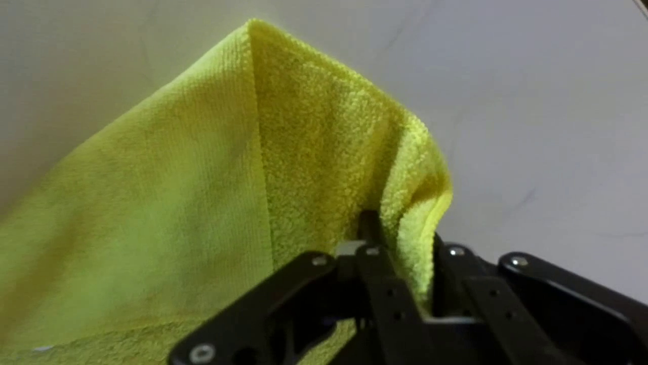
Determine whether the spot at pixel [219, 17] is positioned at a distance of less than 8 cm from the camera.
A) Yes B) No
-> B
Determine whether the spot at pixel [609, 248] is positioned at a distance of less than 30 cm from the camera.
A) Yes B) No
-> A
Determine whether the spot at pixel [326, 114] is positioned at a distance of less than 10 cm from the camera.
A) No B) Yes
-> A
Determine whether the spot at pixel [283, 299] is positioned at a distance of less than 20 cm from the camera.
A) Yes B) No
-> A
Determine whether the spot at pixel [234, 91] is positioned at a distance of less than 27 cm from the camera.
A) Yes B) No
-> A
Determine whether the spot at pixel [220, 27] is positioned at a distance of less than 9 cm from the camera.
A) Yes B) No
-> B
